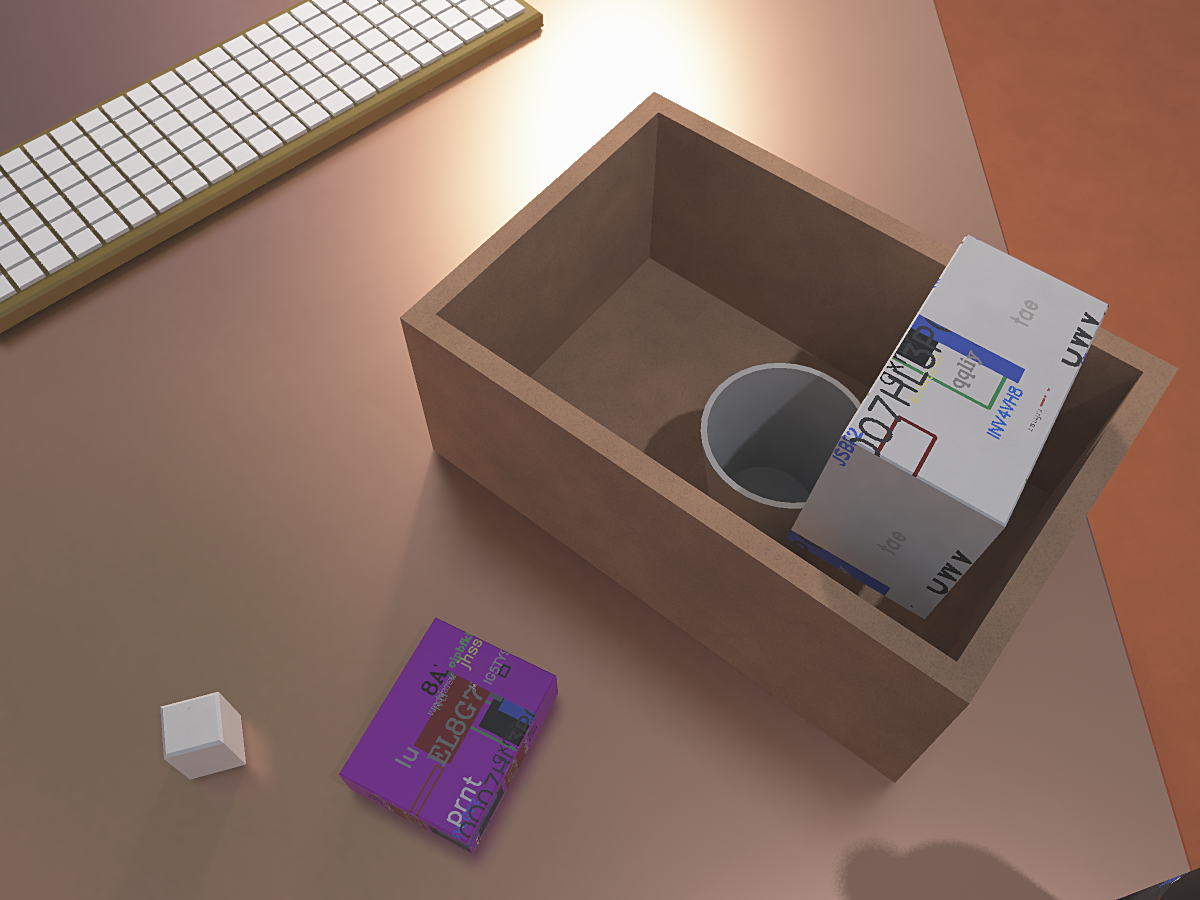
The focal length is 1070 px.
Q: Find which of the cup at (772, 441) and the box at (950, 428) lies farther from the camera.
(A) the cup
(B) the box
A: A
Q: between pixel (1004, 594) and pixel (415, 411) which is further from camera
(A) pixel (1004, 594)
(B) pixel (415, 411)
A: B
Q: How far is the block at (202, 735) from the cup at (772, 441)?
(A) 31.7cm
(B) 15.1cm
A: A
Q: Distance between the box at (950, 428) and pixel (641, 444) please
(A) 22.1cm
(B) 11.9cm
(C) 3.4cm
(D) 6.4cm
A: A
Q: Please tell me the depth of pixel (562, 388) as seen from the camera.
(A) 93.0cm
(B) 62.5cm
(C) 138.3cm
(D) 205.7cm
A: B
